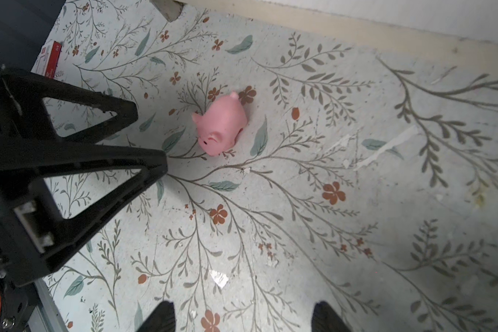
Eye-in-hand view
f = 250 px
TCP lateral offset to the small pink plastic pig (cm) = left 1.3
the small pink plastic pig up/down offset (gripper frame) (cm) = up 3.5
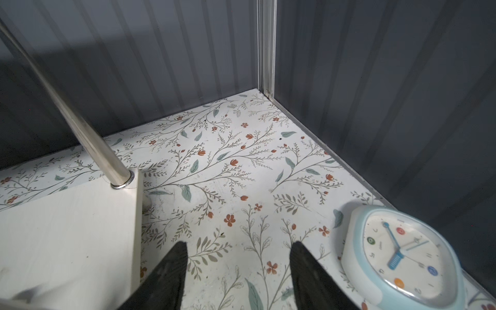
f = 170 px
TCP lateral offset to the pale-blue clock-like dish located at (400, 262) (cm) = right 16.7
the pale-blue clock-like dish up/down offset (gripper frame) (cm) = down 8.7
